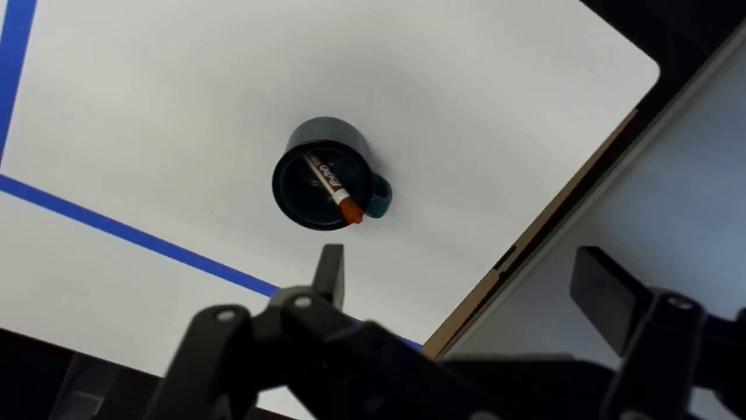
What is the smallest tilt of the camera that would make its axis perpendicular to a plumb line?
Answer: About 60°
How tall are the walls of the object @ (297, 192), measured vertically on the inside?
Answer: About 7.9 centimeters
